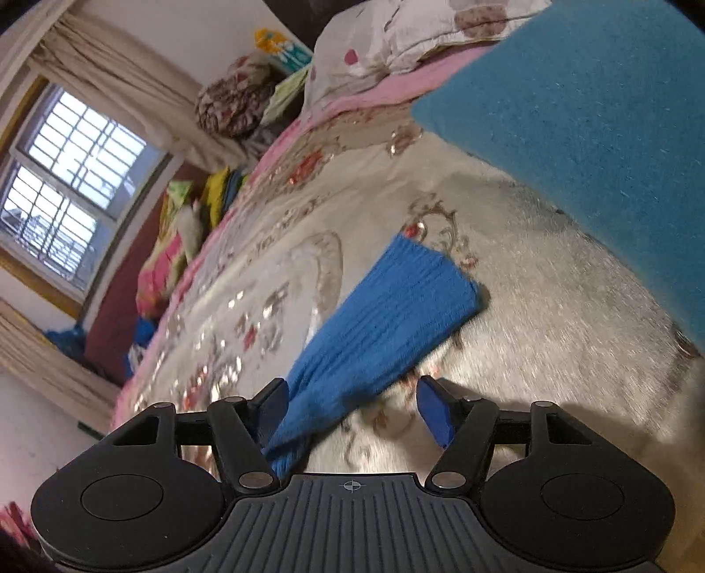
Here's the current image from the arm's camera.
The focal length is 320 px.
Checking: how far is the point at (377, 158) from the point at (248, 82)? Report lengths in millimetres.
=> around 1512 millimetres
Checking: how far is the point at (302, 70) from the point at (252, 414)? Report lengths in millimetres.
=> around 1506 millimetres
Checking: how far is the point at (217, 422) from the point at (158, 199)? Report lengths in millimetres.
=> around 2152 millimetres
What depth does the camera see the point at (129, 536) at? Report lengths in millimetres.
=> around 35 millimetres
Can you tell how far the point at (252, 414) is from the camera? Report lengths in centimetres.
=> around 9.2 centimetres
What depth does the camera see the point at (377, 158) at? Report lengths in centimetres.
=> around 37.5 centimetres
